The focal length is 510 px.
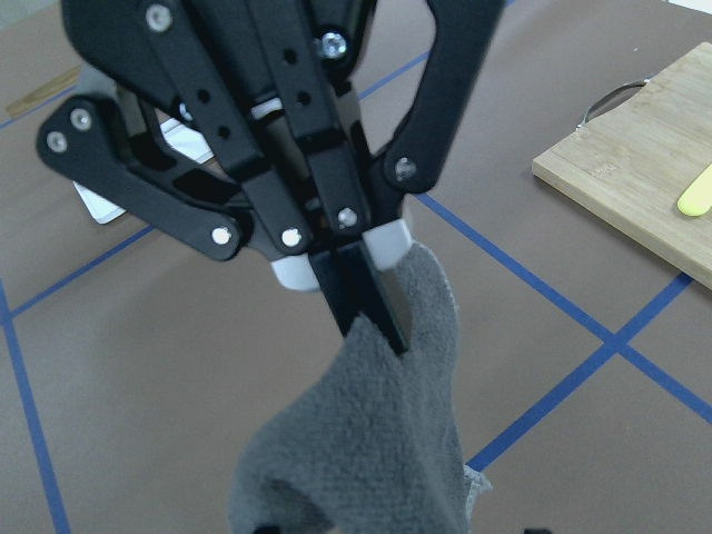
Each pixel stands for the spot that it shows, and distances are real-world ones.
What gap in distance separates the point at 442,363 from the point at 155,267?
0.41 metres

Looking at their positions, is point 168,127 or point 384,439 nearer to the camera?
point 384,439

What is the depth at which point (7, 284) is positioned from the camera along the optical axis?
55.5cm

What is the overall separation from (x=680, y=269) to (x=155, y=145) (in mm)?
389

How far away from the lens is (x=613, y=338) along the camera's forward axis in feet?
1.22

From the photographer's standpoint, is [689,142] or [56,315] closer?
[689,142]

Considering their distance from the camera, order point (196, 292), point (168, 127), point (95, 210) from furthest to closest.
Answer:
point (168, 127) → point (95, 210) → point (196, 292)

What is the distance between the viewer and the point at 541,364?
1.220 ft

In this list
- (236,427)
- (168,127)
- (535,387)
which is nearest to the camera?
(535,387)

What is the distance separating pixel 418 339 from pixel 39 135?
0.13 metres

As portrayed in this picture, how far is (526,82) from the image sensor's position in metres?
0.57

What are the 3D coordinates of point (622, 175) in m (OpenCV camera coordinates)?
(0.227, -0.077, 0.440)

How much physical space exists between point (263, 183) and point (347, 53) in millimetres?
40

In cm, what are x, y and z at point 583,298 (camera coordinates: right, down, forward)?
(17.4, 2.6, 39.5)

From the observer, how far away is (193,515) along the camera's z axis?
0.36 metres

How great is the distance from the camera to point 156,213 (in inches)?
5.87

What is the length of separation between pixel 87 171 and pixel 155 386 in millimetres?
332

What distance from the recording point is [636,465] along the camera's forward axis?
1.047 ft

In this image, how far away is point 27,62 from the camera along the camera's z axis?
0.90 m

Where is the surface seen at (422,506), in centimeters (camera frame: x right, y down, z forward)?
(1.9, 7.0, 15.0)

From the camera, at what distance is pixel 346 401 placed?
5.98 inches

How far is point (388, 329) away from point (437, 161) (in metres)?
0.05
